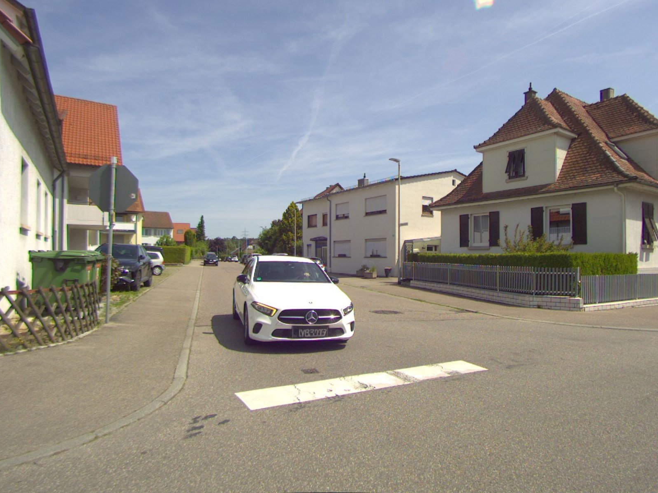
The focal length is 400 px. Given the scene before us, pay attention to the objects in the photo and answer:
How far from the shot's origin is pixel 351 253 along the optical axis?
102 ft

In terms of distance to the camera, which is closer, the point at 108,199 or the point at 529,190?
the point at 108,199

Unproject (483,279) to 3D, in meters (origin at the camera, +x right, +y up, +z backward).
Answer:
(5.82, -1.22, -15.24)

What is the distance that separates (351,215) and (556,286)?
19.7 m

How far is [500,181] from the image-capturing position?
19924 millimetres

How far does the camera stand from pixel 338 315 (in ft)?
20.9

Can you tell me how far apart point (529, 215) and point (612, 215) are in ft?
10.9

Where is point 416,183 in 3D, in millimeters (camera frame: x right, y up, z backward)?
(6198, 4298, -28495)

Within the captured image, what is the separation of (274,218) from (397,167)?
4301cm

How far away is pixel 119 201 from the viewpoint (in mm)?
7954

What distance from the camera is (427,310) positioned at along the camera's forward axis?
438 inches

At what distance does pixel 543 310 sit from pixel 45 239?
16.5 metres

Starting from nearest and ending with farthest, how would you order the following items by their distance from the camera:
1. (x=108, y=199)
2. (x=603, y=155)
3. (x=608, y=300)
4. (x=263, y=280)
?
1. (x=263, y=280)
2. (x=108, y=199)
3. (x=608, y=300)
4. (x=603, y=155)

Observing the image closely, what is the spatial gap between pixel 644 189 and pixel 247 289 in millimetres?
17933

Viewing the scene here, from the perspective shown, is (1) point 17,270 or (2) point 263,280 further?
(1) point 17,270

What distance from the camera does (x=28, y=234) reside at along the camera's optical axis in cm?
1028

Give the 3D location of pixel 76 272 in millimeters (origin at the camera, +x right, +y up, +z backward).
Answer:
(-5234, -511, -8440)

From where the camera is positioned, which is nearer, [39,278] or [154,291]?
[39,278]

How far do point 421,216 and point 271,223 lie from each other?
37.1m

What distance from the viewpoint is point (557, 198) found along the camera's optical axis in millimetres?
17484

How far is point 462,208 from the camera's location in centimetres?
2162

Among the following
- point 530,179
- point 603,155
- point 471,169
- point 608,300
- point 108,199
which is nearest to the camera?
point 108,199

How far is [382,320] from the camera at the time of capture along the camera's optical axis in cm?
898
